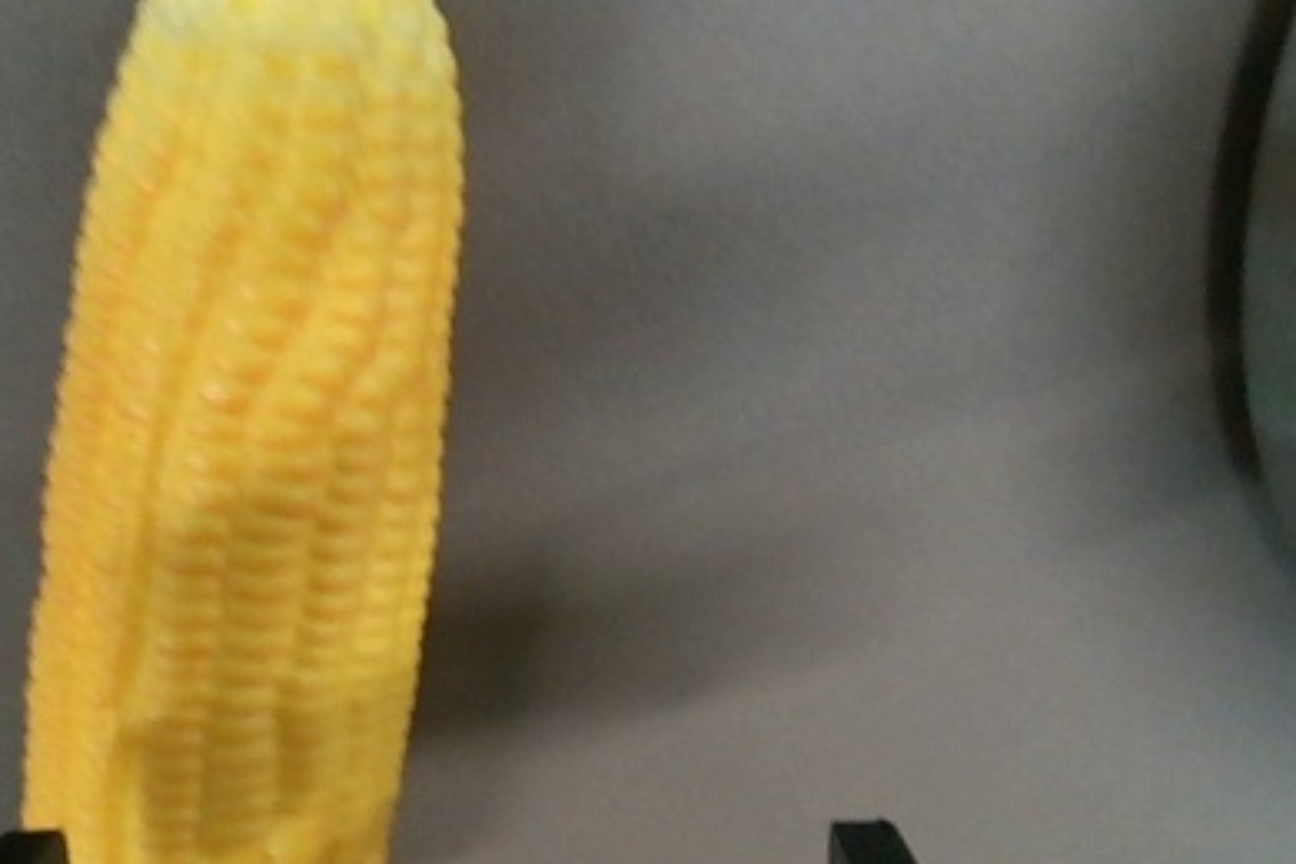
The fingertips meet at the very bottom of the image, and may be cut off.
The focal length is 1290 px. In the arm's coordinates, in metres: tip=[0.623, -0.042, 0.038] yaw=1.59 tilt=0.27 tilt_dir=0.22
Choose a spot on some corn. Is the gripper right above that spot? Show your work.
Corn: at (247, 436)
Where the gripper would land: (452, 657)
Gap right in the picture ≈ -0.020 m
Gap up in the picture ≈ 0.057 m
Picture right, in the arm's axes = (cos(yaw), sin(yaw)) = (cos(1.59), sin(1.59)) = (-0.019, 1.000)
Picture up, in the arm's axes = (-sin(yaw), cos(yaw)) = (-1.000, -0.019)
Move = gap right * picture right + gap up * picture up = -0.020 * (-0.019, 1.000) + 0.057 * (-1.000, -0.019) = (-0.057, -0.021) m
Target = tip + move = (0.623, -0.042) + (-0.057, -0.021) = (0.566, -0.063) m
Length of the move = sqrt((-0.057)^2 + (-0.021)^2) = 0.061 m
Lined up (within 0.02 m)? 0.061 >= 0.02, so no
